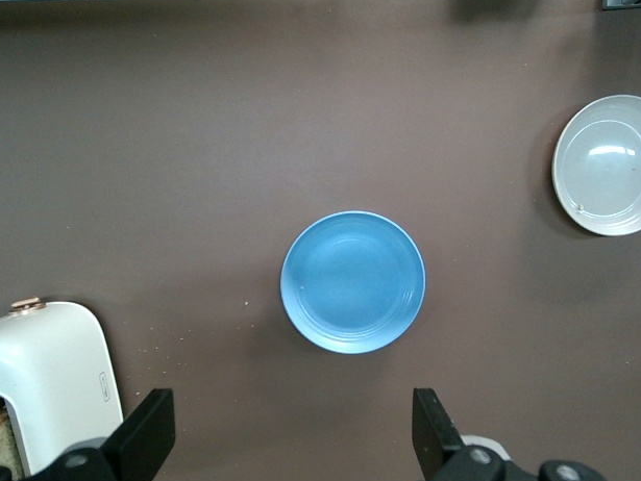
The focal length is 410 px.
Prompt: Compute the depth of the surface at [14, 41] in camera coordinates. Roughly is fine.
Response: Depth: 51 cm.

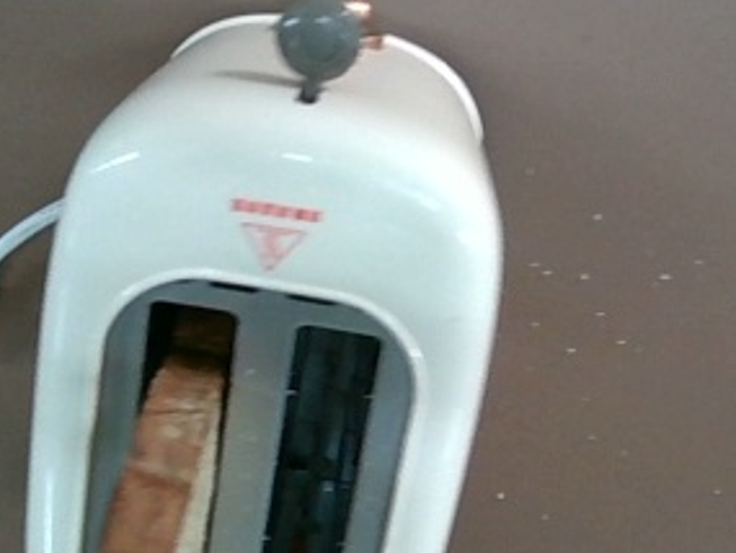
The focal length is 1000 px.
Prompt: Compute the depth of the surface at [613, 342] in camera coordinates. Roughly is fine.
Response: Depth: 46 cm.

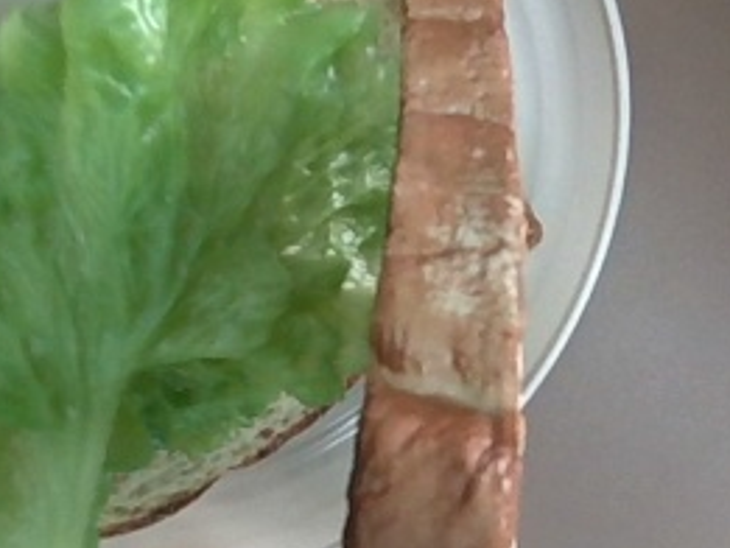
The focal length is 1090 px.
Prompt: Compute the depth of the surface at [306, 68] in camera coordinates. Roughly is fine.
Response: Depth: 19 cm.

